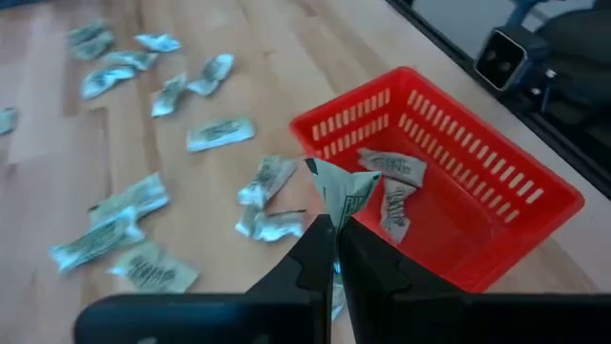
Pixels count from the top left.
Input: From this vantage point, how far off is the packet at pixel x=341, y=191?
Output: The depth is 10cm.
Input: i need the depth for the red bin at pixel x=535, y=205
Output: Looks like 20cm.
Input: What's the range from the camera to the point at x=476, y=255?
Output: It's roughly 21cm from the lens.
